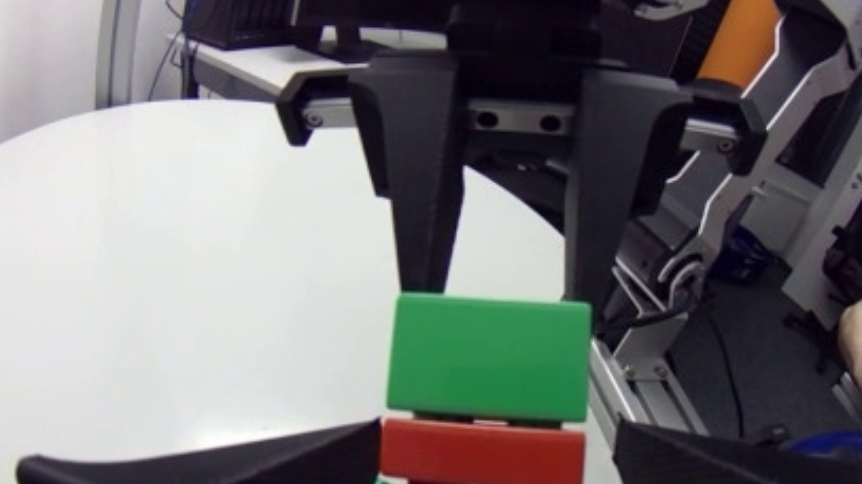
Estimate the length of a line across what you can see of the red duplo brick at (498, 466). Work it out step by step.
True size ~ 3.2 cm
Edges: (380, 458), (582, 473)
Size in pixels = sqrt((582 - 380)**2 + (473 - 458)**2) = 203 px
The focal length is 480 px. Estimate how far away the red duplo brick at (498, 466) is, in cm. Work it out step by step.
Distance from the camera = focal length * true size / size in pixels = 480 * 3.2 / 203 = 7.6 cm
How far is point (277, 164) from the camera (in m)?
0.572
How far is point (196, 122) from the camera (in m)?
0.603
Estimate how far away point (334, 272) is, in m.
0.443
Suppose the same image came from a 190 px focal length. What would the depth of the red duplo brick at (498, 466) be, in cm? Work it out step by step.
Distance from the camera = focal length * true size / size in pixels = 190 * 3.2 / 203 = 3.0 cm
